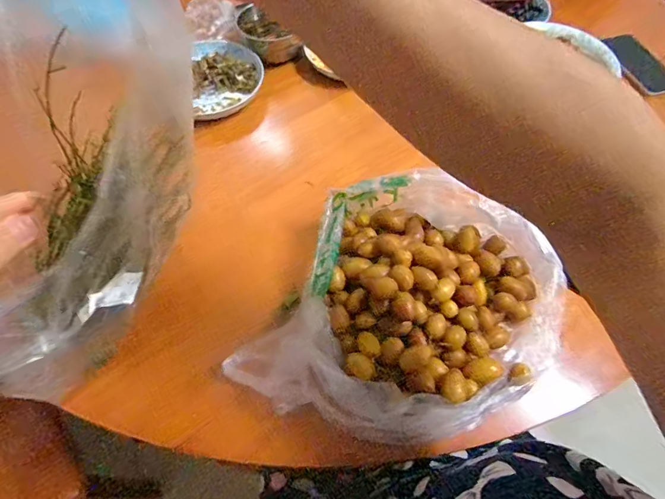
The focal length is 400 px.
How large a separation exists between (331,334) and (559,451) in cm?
20.5

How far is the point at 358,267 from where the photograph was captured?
0.441m

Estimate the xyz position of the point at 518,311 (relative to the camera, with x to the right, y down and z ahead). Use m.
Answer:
(0.204, 0.068, 0.439)

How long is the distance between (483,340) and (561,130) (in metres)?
0.258

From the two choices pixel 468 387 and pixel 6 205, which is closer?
pixel 6 205

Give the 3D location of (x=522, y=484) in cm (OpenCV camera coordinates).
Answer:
(13.2, 16.3, 27.7)

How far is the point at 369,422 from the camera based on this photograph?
0.364m

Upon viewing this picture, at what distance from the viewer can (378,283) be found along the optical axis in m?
0.406

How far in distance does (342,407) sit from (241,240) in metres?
0.239

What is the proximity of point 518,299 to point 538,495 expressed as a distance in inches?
8.70

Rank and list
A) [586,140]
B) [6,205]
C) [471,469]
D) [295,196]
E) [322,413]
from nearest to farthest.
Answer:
[586,140]
[6,205]
[471,469]
[322,413]
[295,196]

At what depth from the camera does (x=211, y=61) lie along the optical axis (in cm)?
63.3

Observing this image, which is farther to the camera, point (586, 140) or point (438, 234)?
point (438, 234)

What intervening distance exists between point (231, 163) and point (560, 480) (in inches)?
18.85

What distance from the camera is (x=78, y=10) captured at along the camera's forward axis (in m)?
0.617

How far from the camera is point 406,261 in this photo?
41.9 cm

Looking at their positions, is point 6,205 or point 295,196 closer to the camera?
point 6,205

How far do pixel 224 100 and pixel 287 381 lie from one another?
448 millimetres

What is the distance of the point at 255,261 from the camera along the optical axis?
19.32 inches

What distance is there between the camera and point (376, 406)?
367 mm

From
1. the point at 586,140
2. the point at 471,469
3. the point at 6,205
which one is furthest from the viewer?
the point at 471,469

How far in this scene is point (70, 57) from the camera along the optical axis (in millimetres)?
609

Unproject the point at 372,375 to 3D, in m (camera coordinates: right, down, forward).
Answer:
(0.038, 0.118, 0.376)
